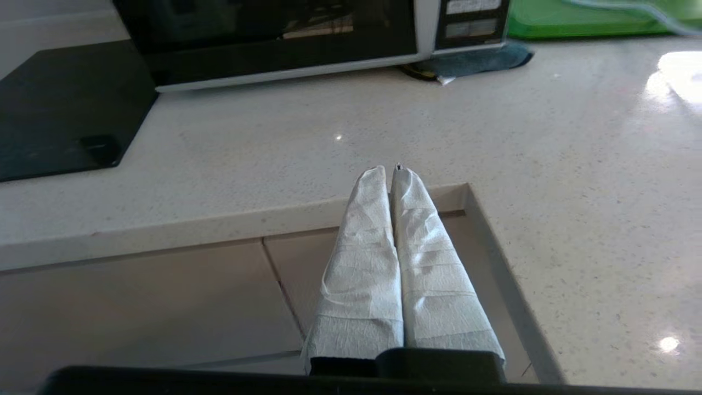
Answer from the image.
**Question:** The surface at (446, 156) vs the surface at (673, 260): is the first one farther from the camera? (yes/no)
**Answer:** yes

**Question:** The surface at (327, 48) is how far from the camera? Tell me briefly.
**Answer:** Close to 46.5 cm.

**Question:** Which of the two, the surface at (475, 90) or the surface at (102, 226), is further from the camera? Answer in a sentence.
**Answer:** It's the surface at (475, 90).

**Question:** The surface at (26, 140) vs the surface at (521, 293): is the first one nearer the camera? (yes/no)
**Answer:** no

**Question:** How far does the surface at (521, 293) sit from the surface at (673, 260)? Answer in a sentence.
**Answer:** I'd say 12.3 cm.

